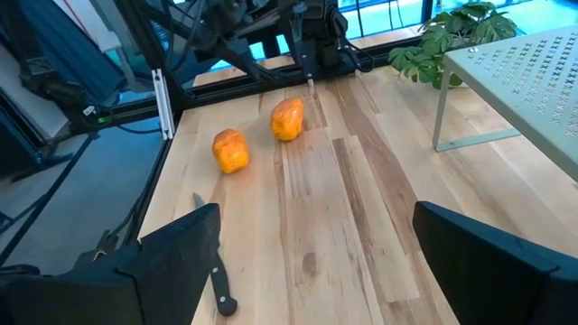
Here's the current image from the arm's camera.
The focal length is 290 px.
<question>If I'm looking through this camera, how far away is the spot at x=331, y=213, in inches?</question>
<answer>16 in</answer>
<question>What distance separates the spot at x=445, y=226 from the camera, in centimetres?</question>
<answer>9 cm</answer>
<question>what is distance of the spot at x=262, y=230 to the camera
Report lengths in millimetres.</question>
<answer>397 mm</answer>
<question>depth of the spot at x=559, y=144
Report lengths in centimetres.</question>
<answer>21 cm</answer>
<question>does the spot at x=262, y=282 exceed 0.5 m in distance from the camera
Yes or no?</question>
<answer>no</answer>
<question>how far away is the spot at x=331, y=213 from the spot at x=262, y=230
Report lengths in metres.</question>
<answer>0.10 m</answer>
